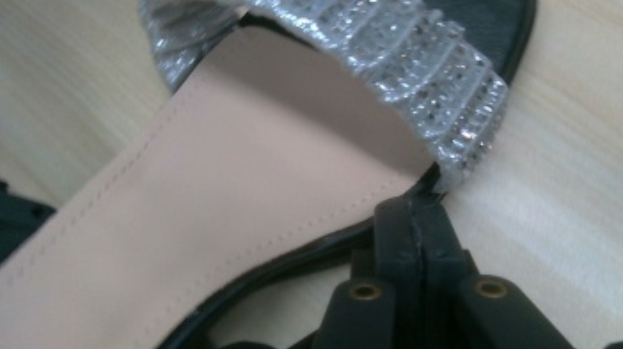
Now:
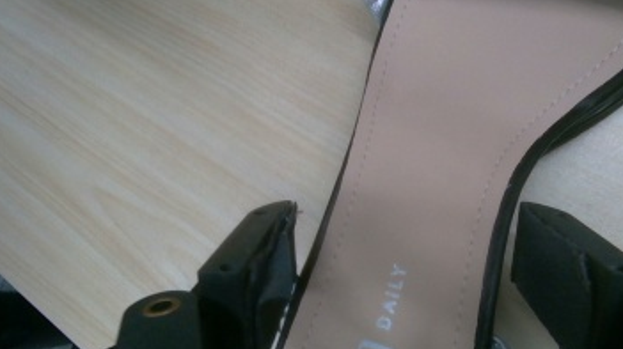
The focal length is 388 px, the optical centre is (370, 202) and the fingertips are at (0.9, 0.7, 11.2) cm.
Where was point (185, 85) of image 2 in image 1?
[27, 85]
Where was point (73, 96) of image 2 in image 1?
out of view
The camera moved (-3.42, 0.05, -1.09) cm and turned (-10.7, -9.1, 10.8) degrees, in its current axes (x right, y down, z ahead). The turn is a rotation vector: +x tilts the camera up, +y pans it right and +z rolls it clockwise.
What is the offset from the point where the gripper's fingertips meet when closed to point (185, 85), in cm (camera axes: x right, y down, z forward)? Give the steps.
Same point in image 1: (27, 85)
Lens distortion: small
With the camera's turn undone = (27, 85) rotated by (10.7, 9.1, -10.8) degrees = (88, 80)
Disparity in x = 88 - 185 = -97 px
Pixels from centre = 88 - 370 = -282 px
Depth = (focal length * move right - pixels from centre * move ahead) / disparity = (388 * (-3.42) - (-282) * (-1.09)) / (-97) = (-1326.96 - 307.38) / (-97) = -1634.34 / (-97) = 16.8 cm
Right of the camera = (x - centre x) * depth / focal length = (185 - 370) * 16.8 / 388 = -8.0 cm
Down from the camera = (y - centre y) * depth / focal length = (85 - 202) * 16.8 / 388 = -5.1 cm
From the fingertips = (right, down, depth) - fingertips = (-8.0, -5.1, 16.8) - (0.9, 0.7, 11.2) = (-8.9, -5.8, 5.6) cm
Between the fingers? no
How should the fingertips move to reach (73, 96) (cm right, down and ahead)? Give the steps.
Same point in image 1: out of view, so can't triangulate
Estimated depth ≈ 18.0 cm
Right of the camera = (x - centre x) * depth / focal length = (73 - 370) * 18.0 / 388 = -13.8 cm
Down from the camera = (y - centre y) * depth / focal length = (96 - 202) * 18.0 / 388 = -4.9 cm
From the fingertips = (right, down, depth) - fingertips = (-13.8, -4.9, 18.0) - (0.9, 0.7, 11.2) = (-14.7, -5.6, 6.8) cm
Between the fingers? no
